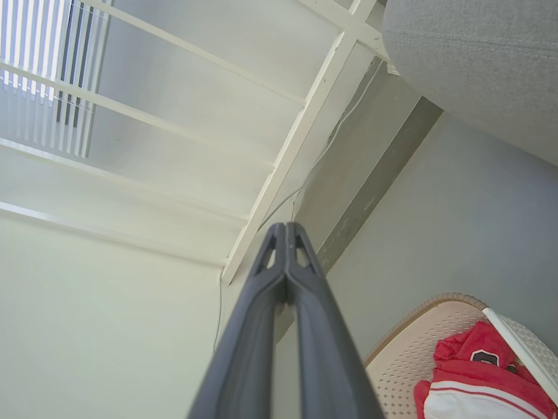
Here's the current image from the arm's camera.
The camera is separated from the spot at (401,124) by 0.645m.
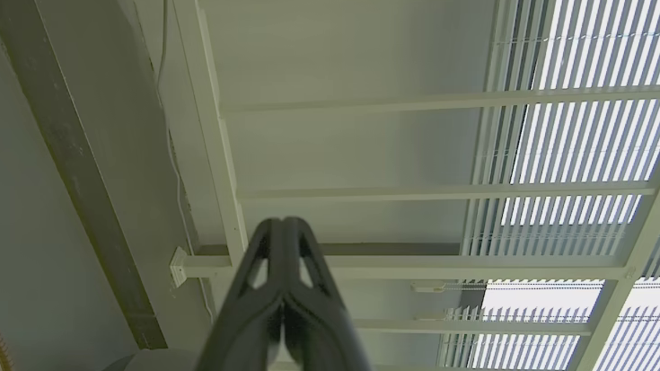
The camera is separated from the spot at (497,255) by 1.033m.
